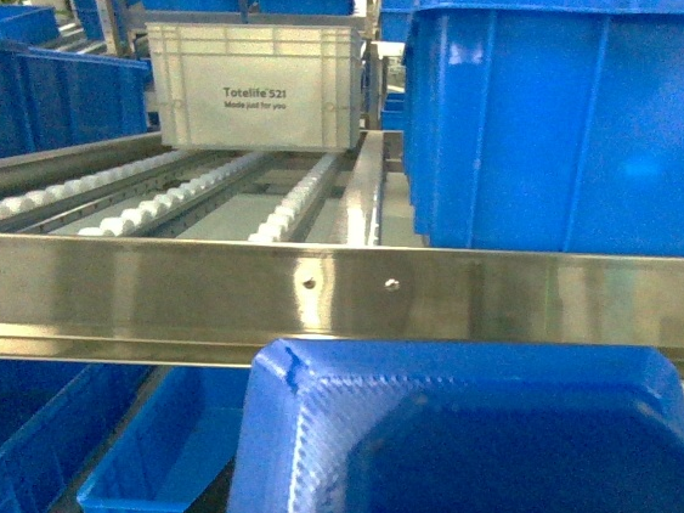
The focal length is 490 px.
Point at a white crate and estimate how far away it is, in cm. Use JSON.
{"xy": [239, 88], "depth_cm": 91.1}
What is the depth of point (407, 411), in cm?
6.4
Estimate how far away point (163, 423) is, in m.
0.813
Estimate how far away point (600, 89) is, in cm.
29.0
